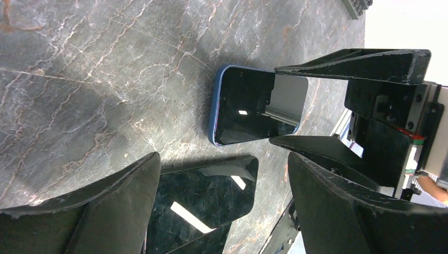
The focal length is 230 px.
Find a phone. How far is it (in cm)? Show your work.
Location: (259, 95)
Endpoints: (251, 140), (263, 70)
Span in the image = √((263 − 251)² + (140 − 70)²) = 71 px
Physical span ≈ 6.8 cm
Depth = focal length × physical span ÷ span in the image = 230 × 6.8 ÷ 71 = 22.0 cm
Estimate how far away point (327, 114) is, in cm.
42.2
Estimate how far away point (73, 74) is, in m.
0.124
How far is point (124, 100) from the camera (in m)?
0.148
